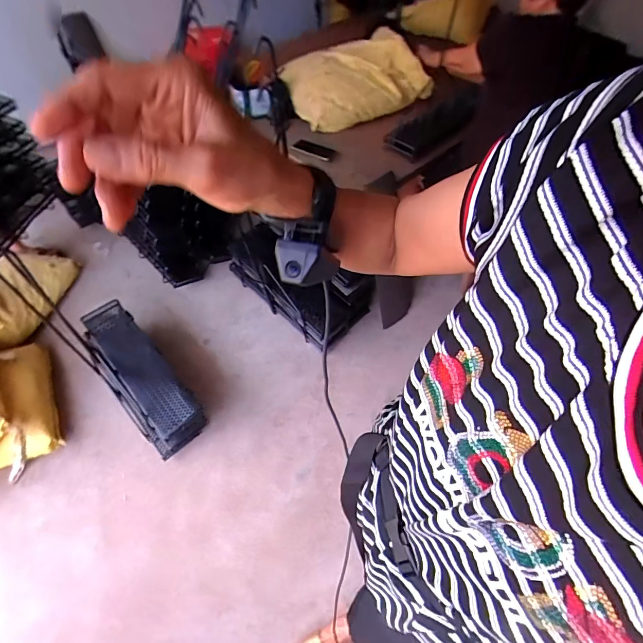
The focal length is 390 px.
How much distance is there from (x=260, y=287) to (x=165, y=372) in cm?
46.2

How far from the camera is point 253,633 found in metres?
1.039

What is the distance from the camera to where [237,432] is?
1.316m

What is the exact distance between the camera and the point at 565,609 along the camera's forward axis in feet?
0.670

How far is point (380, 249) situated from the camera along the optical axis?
0.389m

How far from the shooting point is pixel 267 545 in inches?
44.72

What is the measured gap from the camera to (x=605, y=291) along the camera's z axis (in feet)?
0.601

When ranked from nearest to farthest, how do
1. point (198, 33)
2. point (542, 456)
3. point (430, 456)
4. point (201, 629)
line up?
1. point (542, 456)
2. point (430, 456)
3. point (201, 629)
4. point (198, 33)

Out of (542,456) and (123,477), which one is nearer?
(542,456)

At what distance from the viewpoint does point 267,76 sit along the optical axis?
143.3 centimetres

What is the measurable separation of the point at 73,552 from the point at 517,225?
1414 millimetres

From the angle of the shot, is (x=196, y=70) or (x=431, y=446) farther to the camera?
(x=196, y=70)

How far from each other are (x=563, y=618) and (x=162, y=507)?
120.8 centimetres

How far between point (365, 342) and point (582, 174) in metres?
1.384

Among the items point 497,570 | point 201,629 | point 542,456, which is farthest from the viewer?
point 201,629

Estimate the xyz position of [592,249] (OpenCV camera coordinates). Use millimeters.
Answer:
(133, -35, 191)

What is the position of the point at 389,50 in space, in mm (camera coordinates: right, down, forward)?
(237, -943, 1357)

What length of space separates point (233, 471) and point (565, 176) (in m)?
1.242

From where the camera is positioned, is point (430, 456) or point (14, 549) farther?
point (14, 549)

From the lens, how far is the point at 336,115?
4.566 feet

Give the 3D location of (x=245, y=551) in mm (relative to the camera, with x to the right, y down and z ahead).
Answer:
(-219, 664, 1124)

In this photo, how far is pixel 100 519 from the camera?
117.0 cm

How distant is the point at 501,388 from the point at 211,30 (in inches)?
57.79
